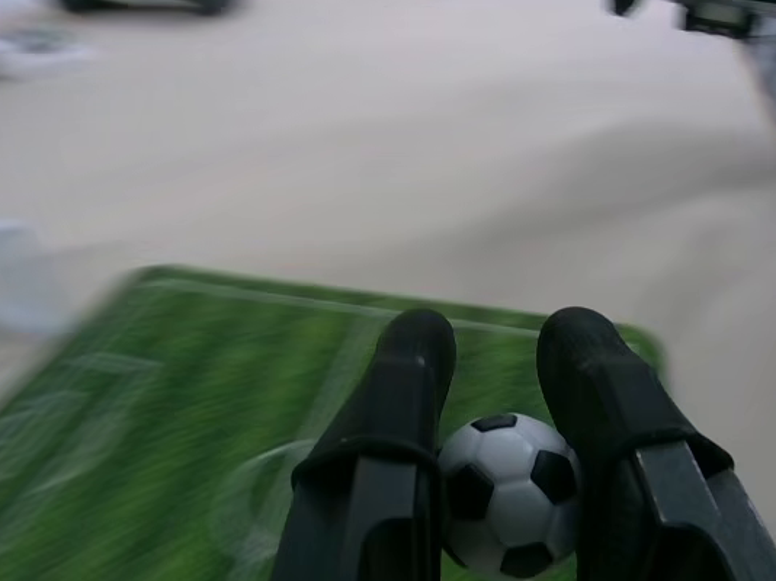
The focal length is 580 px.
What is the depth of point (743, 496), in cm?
6.3
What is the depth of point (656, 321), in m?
0.236
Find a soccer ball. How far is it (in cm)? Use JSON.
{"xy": [509, 490], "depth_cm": 7.3}
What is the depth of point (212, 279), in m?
0.275
